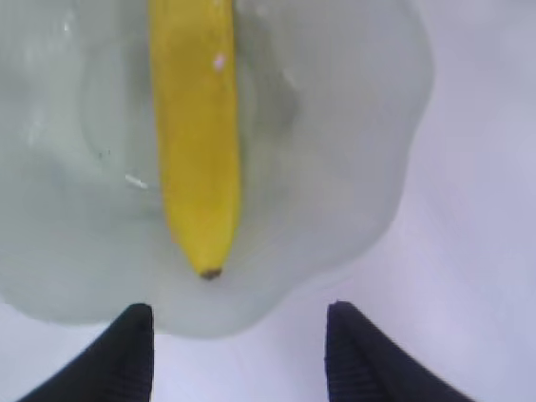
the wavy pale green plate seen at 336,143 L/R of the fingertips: Right
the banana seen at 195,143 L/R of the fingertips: Left
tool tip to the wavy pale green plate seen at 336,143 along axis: 5.5 inches
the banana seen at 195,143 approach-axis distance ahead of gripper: 4.0 inches
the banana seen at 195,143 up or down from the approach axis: Up
